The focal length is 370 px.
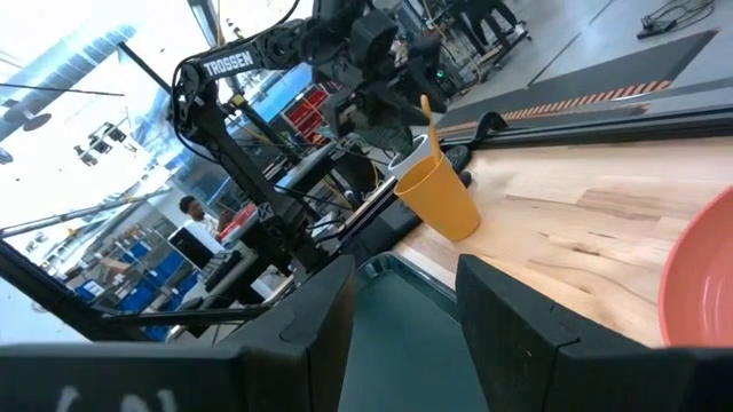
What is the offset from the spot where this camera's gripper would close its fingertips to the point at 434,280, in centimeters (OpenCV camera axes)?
(6.3, 6.6, 31.4)

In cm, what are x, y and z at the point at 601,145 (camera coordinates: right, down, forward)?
(27.7, -7.2, 43.8)

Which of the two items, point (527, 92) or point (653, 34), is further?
point (527, 92)

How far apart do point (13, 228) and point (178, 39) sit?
2.69 metres

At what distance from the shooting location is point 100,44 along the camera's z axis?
365.0 centimetres

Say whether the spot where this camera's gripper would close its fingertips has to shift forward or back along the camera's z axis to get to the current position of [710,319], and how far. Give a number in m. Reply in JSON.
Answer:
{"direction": "forward", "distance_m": 0.107}

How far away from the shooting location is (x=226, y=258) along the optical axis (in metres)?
1.38

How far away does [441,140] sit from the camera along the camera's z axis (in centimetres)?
84.3

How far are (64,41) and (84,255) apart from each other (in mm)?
2284

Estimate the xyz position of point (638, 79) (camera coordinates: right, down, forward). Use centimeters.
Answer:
(180.6, -85.5, 246.1)

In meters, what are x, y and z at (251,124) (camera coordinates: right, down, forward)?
(-0.546, -0.380, 1.704)

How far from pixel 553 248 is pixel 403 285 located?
210 millimetres

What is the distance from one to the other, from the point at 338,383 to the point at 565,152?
0.49m

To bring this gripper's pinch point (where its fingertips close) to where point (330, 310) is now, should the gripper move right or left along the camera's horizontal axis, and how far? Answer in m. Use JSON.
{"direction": "left", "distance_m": 0.018}

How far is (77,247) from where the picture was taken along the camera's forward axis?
417.8 centimetres

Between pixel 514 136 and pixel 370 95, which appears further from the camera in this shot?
pixel 514 136

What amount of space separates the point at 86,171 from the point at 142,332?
4361mm

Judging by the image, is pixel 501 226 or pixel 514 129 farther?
pixel 514 129

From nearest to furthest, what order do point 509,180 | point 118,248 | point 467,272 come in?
point 467,272 → point 509,180 → point 118,248

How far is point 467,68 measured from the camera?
219.41 inches

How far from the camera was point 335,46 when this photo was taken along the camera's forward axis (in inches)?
19.67

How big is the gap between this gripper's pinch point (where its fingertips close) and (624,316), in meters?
0.24

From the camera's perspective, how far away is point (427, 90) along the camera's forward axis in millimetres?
471

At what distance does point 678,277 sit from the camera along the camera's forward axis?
0.743ft

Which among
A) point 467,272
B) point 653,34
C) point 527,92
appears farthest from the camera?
point 527,92

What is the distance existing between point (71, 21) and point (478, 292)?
467.5 centimetres

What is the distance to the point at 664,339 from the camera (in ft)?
0.66
